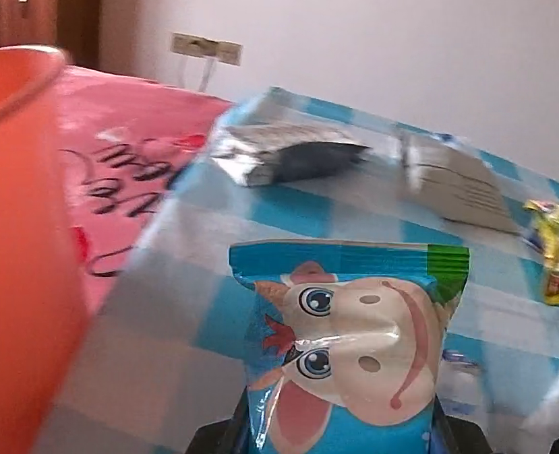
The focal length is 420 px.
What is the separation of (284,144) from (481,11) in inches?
50.30

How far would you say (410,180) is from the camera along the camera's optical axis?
0.323 m

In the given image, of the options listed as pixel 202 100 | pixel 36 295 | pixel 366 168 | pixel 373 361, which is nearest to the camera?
pixel 373 361

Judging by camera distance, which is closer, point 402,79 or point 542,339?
point 542,339

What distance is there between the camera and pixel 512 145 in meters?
1.363

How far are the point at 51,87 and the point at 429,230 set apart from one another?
282 millimetres

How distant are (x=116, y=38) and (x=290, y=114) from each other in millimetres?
1725

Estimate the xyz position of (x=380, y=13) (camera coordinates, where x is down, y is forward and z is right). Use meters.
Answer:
(-0.772, 1.305, 0.327)

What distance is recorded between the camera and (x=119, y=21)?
1690mm

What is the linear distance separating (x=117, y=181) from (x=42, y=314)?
0.378 metres

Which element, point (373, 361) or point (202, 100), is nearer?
point (373, 361)

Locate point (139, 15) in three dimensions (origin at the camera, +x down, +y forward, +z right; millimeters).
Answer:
(-976, 1642, -662)

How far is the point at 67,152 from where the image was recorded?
21.49 inches

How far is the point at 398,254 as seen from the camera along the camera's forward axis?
112 mm

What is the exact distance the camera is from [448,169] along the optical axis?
0.332 meters

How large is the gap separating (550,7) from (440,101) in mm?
559

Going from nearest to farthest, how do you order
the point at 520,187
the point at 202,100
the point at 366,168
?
the point at 366,168 < the point at 520,187 < the point at 202,100

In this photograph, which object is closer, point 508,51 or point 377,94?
point 508,51

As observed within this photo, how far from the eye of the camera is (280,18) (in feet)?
4.754

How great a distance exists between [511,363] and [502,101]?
137.5 centimetres

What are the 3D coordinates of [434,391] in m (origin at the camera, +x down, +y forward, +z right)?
(0.038, 0.086, 0.036)

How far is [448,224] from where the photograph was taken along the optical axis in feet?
1.078

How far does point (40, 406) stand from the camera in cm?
15.5
